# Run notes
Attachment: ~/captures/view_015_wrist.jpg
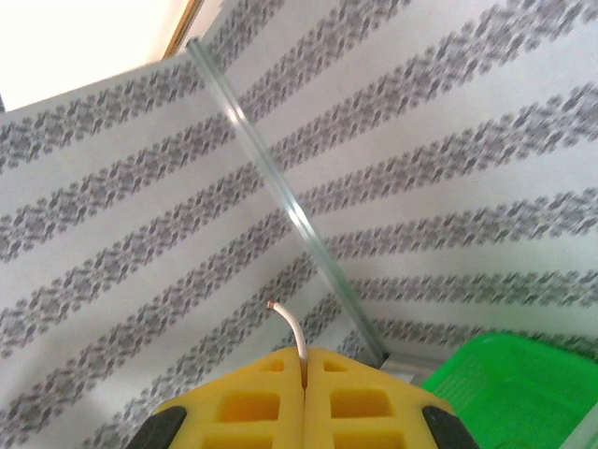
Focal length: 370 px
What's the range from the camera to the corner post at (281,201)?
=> 36.8 inches
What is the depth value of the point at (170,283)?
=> 30.2 inches
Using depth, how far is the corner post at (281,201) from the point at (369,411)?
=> 34.3 inches
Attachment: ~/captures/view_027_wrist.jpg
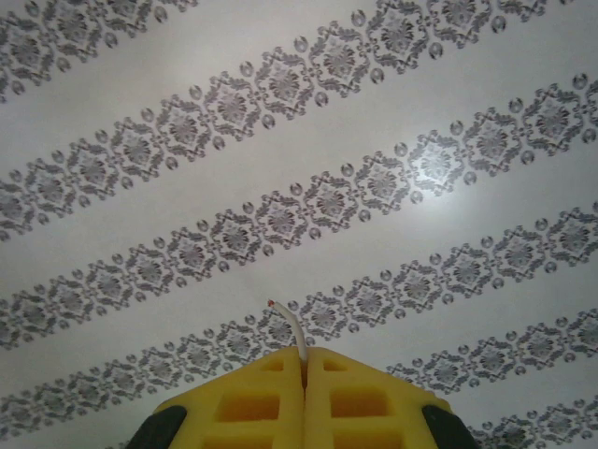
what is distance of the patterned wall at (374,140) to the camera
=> 15.2 inches
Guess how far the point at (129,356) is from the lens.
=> 19.5 inches
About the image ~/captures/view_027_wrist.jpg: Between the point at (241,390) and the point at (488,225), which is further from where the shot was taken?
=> The point at (488,225)
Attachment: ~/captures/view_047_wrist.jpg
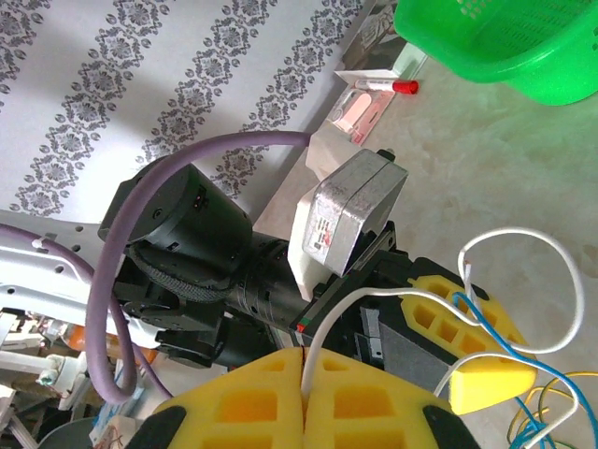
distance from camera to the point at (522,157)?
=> 12.8 inches
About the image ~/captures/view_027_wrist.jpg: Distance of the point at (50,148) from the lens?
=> 16.1 inches
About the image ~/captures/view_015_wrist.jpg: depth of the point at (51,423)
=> 24.7 inches
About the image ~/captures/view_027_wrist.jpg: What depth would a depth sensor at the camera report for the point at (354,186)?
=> 15.9 inches
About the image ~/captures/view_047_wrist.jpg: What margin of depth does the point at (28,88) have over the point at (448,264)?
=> 8.9 inches
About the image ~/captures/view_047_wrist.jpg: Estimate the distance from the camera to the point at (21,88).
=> 22.1 inches
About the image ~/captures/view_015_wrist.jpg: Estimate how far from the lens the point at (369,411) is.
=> 2.9 inches
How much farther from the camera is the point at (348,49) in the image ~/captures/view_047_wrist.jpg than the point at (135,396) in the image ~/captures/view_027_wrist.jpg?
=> 4.1 inches
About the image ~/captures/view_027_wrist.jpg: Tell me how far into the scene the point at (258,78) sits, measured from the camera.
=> 14.7 inches
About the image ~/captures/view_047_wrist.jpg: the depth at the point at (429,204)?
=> 15.3 inches
